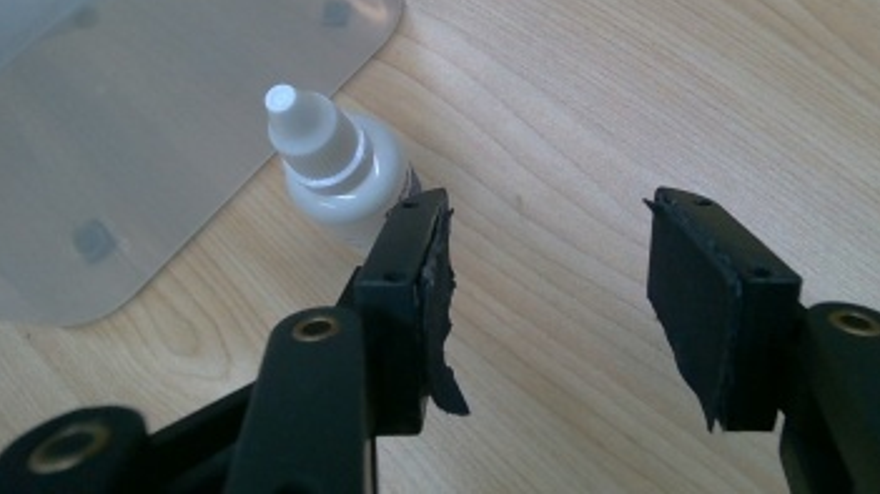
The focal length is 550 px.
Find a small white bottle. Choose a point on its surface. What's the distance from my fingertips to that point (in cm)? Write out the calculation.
Where the fingertips would meet: at (548, 234), depth ≈ 11.2 cm
Small white bottle: at (349, 174), depth ≈ 12.7 cm
Forward = object depth - fingertip depth = 12.7 - 11.2 = 1.5 cm
Right of the fingertips ≈ -4.5 cm
Down from the fingertips ≈ -1.3 cm
Straight-line distance = sqrt(forward^2 + right^2 + down^2) = sqrt(1.5^2 + (-4.5)^2 + (-1.3)^2) = 4.9 cm
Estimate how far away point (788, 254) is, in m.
0.174
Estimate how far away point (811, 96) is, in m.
0.192
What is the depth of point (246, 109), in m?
0.170
